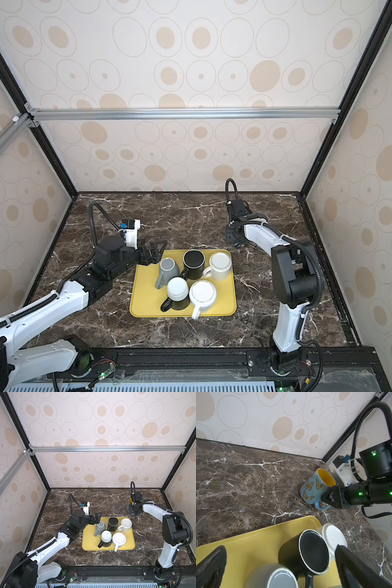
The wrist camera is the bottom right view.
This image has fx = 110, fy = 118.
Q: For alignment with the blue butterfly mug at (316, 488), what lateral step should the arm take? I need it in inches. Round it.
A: It comes to 5in to the right.
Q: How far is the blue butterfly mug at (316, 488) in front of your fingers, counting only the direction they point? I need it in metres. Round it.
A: The blue butterfly mug at (316, 488) is 0.29m ahead.
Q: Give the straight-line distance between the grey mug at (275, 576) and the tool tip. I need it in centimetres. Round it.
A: Distance is 10cm.
